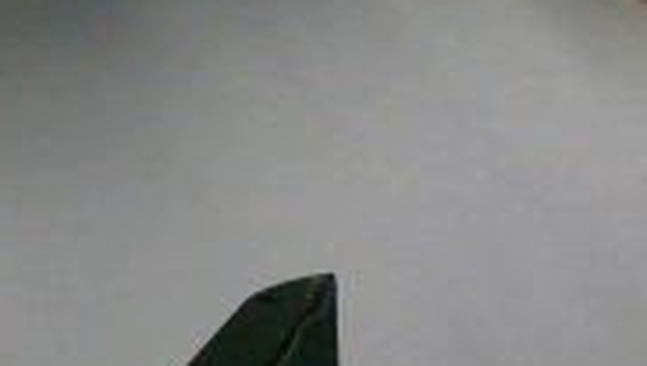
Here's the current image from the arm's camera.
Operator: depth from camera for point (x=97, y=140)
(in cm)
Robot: 29.9
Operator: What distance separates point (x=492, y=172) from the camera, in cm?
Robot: 24.6
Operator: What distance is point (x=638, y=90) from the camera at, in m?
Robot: 0.258
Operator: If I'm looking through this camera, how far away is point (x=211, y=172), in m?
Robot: 0.275
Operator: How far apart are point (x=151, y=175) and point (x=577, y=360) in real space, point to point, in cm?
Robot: 15.7
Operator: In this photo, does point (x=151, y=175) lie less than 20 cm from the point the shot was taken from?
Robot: no
